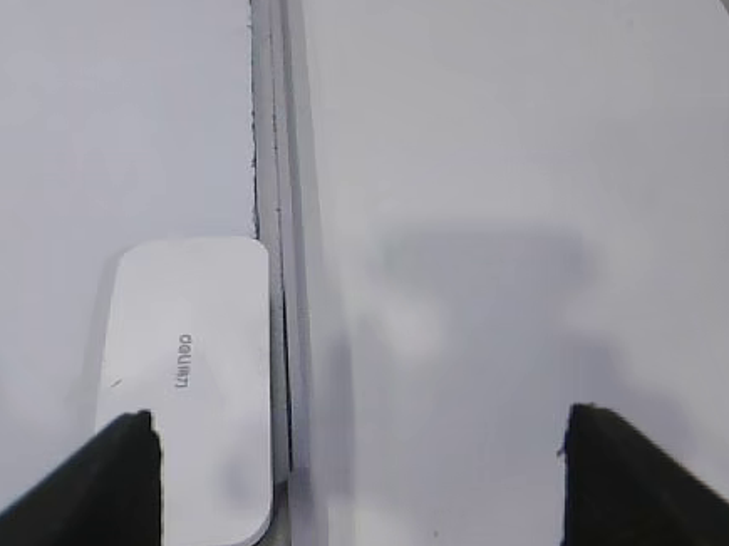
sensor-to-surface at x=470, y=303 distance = 37.9 centimetres
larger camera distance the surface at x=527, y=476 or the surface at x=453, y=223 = the surface at x=453, y=223
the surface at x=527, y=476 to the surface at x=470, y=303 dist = 8.6 centimetres
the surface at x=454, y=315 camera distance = 37.5 centimetres
